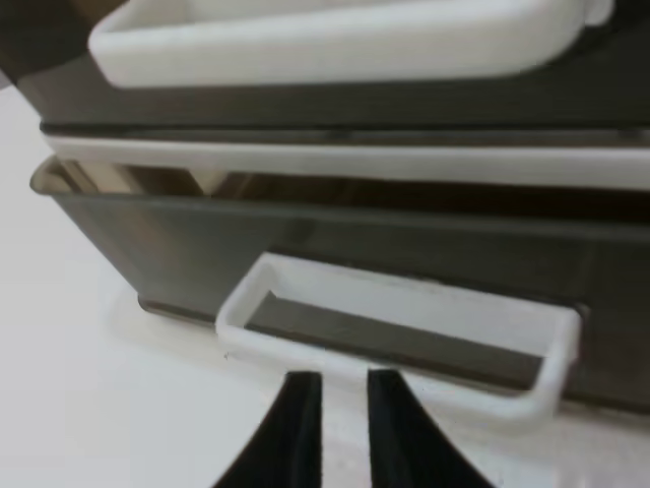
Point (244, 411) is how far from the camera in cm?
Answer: The depth is 24.4 centimetres.
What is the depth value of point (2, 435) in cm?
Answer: It's 26.9 centimetres away.
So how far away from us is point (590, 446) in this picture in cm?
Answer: Around 19.7 centimetres.
